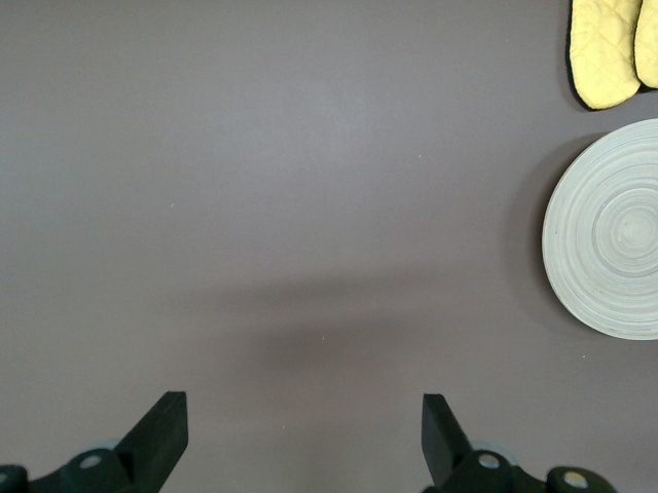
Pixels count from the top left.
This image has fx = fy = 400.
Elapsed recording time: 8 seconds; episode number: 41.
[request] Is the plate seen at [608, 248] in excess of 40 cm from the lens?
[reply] Yes
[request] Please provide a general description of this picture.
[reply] The picture shows a grey surface with a pale round ridged disc and part of a yellow quilted item at the right, while two black gripper fingers appear along the bottom edge.
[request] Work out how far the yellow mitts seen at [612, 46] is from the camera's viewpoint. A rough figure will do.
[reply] That's 52 cm.
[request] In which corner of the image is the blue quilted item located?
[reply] The quilted item is yellow, in the upper right corner.
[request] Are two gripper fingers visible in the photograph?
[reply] Yes, two gripper fingers are visible.
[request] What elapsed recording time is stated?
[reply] The stated elapsed recording time is 8 seconds.
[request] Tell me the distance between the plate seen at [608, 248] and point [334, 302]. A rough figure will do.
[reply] Straight line: 39 cm.
